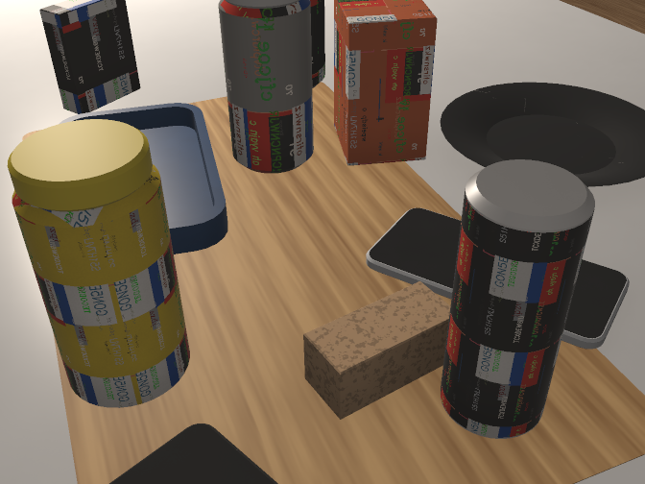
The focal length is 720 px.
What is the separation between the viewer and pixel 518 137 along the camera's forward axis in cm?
60.8

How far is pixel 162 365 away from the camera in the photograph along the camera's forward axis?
369 mm

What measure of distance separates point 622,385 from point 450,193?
20.6 cm

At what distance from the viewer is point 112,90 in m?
0.679

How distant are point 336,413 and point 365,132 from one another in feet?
0.858

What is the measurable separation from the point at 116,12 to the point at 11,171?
394mm

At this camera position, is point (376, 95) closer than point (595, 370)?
No

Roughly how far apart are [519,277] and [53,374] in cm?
26.1

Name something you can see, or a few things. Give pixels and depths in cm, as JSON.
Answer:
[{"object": "jar", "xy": [103, 258], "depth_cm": 31.6}, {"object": "plate", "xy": [558, 131], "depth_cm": 61.7}, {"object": "can", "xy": [512, 293], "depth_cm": 30.1}, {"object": "box", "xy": [90, 52], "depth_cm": 64.4}]

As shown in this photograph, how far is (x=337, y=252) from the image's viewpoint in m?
0.487

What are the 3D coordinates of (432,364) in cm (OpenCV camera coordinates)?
(6.0, 6.7, 39.3)

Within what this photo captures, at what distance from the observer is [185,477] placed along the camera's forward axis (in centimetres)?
33.4

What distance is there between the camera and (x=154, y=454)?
34.4 centimetres

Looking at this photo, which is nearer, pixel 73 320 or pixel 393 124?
pixel 73 320

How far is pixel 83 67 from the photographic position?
2.111 ft

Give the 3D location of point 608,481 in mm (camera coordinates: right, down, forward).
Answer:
(135, 113, 339)

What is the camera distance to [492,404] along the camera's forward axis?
341 mm
